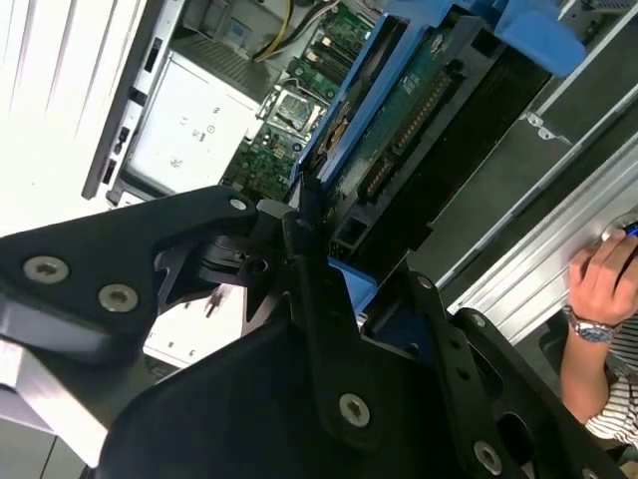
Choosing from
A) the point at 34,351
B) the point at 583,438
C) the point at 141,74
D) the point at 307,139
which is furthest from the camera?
the point at 307,139

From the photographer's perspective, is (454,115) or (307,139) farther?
(307,139)

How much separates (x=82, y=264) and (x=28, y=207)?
619mm

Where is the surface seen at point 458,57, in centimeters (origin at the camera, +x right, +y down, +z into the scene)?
(3.5, -4.4, 9.7)

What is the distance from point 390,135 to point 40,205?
0.61 metres

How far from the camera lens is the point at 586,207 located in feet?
1.74

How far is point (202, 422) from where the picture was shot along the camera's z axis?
6.1 cm

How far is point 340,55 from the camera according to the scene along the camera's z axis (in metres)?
0.42

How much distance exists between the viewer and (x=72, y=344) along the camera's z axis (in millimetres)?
65

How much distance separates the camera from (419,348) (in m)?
0.10

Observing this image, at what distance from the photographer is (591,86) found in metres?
0.33

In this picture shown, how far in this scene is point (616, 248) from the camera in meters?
0.51

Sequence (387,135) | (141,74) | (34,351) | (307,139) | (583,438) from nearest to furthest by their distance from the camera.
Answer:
(34,351) < (583,438) < (387,135) < (141,74) < (307,139)

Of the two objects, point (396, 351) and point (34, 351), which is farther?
point (396, 351)

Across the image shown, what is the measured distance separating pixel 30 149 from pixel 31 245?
1.856ft

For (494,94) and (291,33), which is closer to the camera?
(494,94)

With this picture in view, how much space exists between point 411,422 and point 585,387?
81.7 cm

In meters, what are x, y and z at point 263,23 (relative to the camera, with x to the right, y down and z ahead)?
(-0.058, -0.230, 0.423)

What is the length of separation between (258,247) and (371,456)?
0.07m

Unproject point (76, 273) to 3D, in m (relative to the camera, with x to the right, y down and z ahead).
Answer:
(-0.043, 0.007, 0.070)

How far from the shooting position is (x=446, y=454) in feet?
0.23

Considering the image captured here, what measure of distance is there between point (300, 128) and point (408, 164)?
378 mm

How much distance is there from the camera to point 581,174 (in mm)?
324
